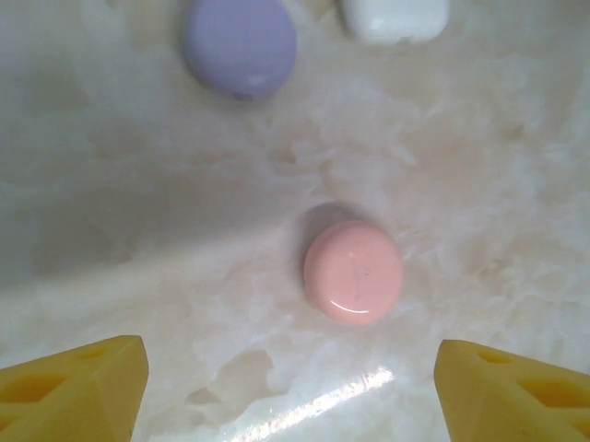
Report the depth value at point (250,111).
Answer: 17.1 centimeters.
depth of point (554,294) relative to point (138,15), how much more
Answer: 7.3 centimeters.
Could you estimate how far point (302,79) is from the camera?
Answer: 17.9 centimeters.
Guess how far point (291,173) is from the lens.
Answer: 17.6 centimeters.
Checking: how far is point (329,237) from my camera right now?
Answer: 16.8 centimeters.
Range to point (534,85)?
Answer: 22.9 centimeters.
